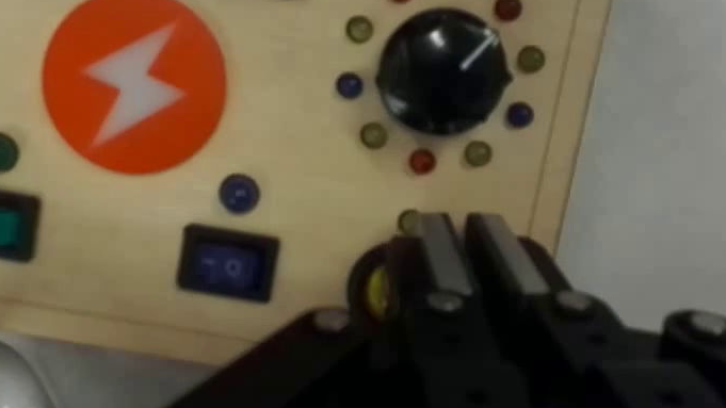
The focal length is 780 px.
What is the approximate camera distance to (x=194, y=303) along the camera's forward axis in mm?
174

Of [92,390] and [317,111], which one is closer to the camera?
[317,111]

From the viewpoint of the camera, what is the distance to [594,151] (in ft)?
0.66

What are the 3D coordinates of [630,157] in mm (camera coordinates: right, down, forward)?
(67, -12, 202)

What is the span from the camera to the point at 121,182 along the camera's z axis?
0.553ft

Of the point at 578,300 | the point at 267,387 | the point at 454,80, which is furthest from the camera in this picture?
the point at 454,80

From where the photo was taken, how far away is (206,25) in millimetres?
163

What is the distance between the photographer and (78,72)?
0.537ft

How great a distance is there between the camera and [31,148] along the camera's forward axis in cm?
16.7

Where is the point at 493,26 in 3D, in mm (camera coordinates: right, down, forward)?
(27, -38, 167)

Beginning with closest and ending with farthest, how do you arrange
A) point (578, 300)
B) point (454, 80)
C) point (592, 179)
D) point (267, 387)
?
point (267, 387) < point (578, 300) < point (454, 80) < point (592, 179)

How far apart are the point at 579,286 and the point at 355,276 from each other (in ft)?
0.22

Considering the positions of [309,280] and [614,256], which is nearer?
[309,280]

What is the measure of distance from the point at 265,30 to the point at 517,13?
2.09 inches

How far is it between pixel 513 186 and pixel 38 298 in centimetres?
10.8

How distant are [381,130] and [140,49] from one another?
0.178 ft

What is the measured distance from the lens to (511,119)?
16.9 centimetres

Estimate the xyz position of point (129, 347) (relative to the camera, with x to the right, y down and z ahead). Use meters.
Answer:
(-0.053, 0.033, 0.175)

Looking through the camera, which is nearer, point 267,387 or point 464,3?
point 267,387

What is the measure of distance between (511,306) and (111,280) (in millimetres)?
87

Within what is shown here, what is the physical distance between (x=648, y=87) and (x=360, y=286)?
90 mm

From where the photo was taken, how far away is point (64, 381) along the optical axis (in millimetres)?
203

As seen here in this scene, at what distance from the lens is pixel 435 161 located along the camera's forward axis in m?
0.17
